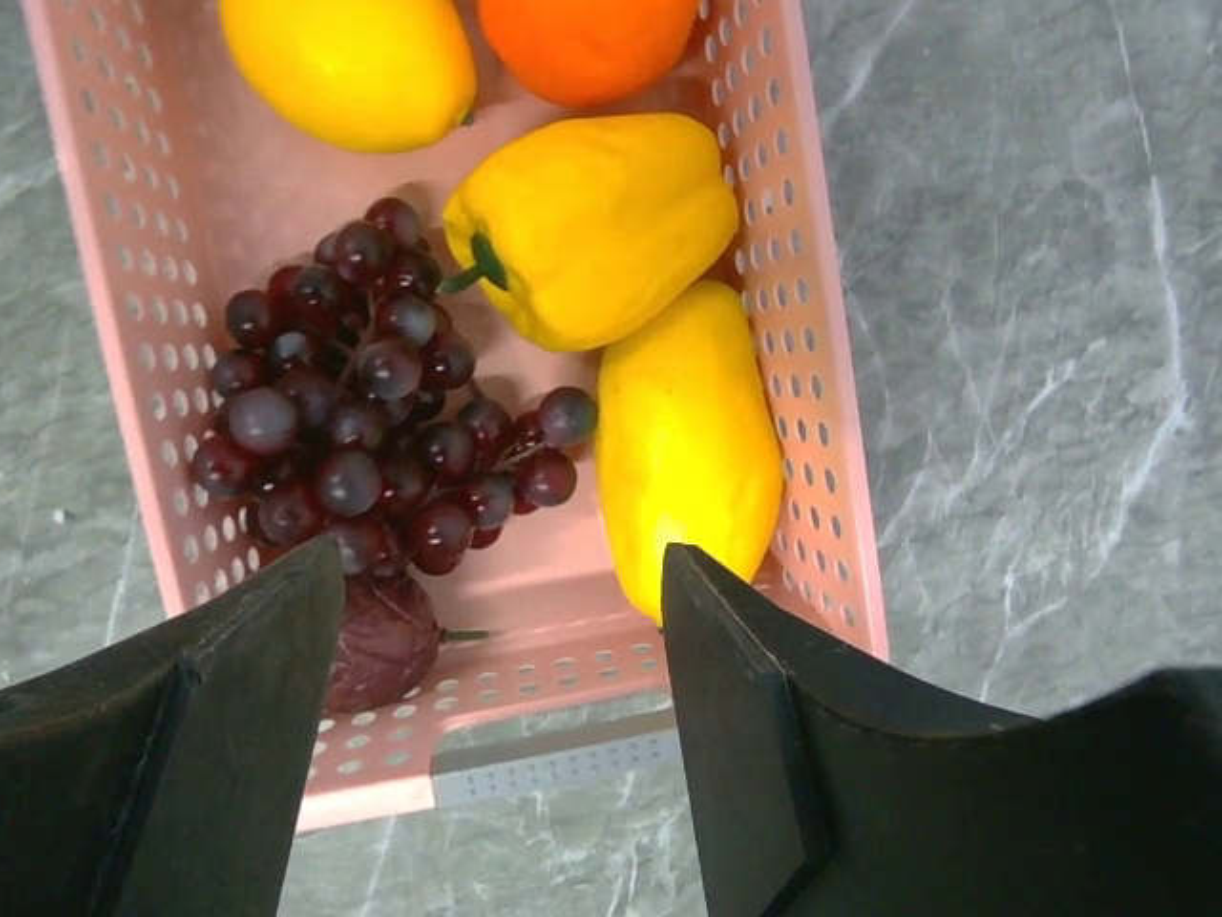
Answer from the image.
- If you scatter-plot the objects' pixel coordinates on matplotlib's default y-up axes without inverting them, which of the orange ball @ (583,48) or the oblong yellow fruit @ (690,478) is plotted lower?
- The orange ball.
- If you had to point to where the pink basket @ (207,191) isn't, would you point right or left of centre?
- Right.
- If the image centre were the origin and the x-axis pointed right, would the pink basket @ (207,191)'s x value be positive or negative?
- Negative.
